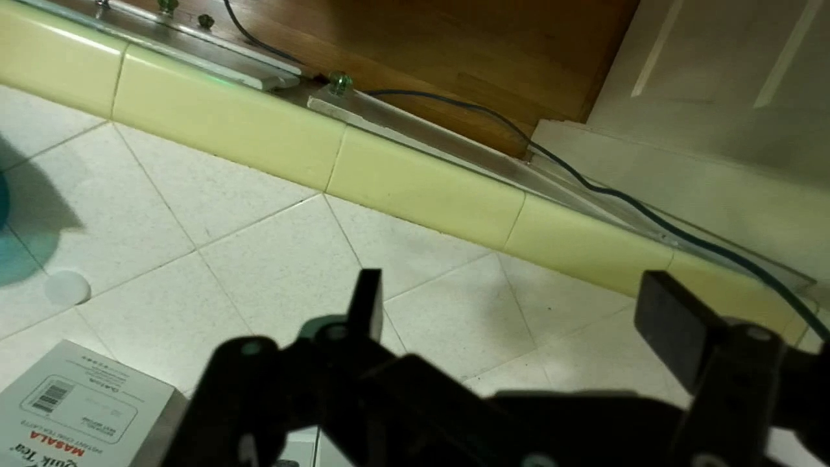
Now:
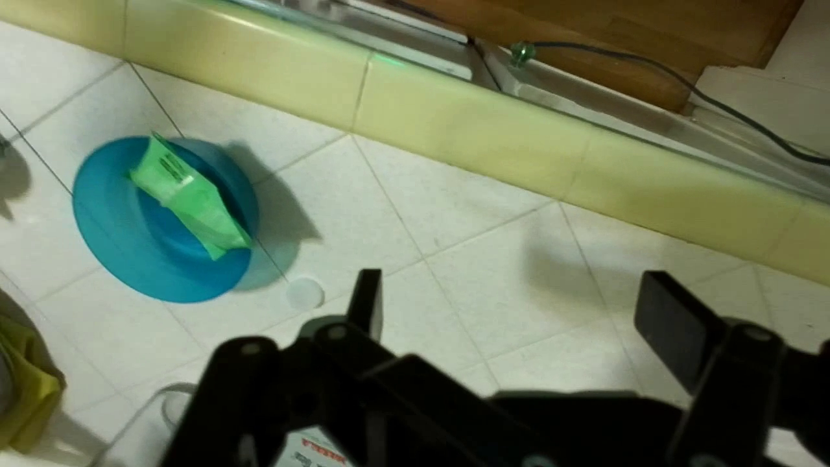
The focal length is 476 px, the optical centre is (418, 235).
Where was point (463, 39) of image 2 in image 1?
[297, 71]
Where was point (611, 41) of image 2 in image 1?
[459, 93]
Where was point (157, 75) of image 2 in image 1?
out of view
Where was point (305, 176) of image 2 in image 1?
[64, 162]
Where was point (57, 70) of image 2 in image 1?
out of view
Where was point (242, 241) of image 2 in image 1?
out of view
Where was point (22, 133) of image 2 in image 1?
out of view
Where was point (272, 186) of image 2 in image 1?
[26, 172]
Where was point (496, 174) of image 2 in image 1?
[260, 165]
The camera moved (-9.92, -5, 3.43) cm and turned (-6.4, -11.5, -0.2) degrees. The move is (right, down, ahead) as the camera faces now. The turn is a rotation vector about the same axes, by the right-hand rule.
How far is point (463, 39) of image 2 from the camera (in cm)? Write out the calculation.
Same point in image 1: (297, 71)
Lens distortion: small
Corrected for the turn = (297, 71) rotated by (6.4, 11.5, 0.2) degrees = (393, 15)
Parallax in x = 393 − 463 = -70 px
Pixels from centre = 393 − 418 = -25 px
Depth = (focal length × move right − pixels from centre × move ahead) / parallax = (476 × (-9.92) − (-25) × 3.43) / (-70) = (-4721.92 − (-85.75)) / (-70) = -4636.17 / (-70) = 66.2 cm
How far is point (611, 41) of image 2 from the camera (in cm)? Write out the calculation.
Same point in image 1: (459, 93)
Lens distortion: small
Corrected for the turn = (459, 93) rotated by (6.4, 11.5, 0.2) degrees = (563, 26)
Parallax in x = 563 − 611 = -48 px
Pixels from centre = 563 − 418 = 145 px
Depth = (focal length × move right − pixels from centre × move ahead) / parallax = (476 × (-9.92) − 145 × 3.43) / (-48) = (-4721.92 − 497.35) / (-48) = -5219.27 / (-48) = 108.7 cm
